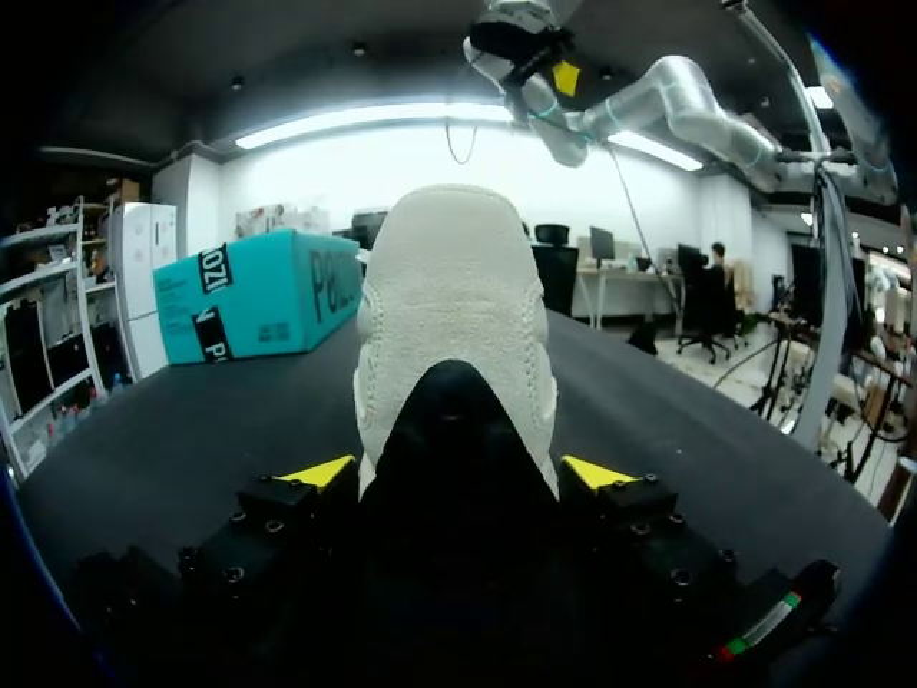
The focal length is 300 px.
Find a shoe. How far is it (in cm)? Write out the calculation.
Location: (453, 290)
Edges: (361, 341), (545, 341)
Size in pixels = 545 - 361 = 184 px
Real size ≈ 6.2 cm
Depth = focal length × real size / size in pixels = 300 × 6.2 / 184 = 10.1 cm
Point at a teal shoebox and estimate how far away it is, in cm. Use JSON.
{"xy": [265, 294], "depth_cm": 31.6}
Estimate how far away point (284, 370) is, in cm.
29.5
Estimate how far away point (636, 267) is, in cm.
306.6
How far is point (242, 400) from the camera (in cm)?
22.0
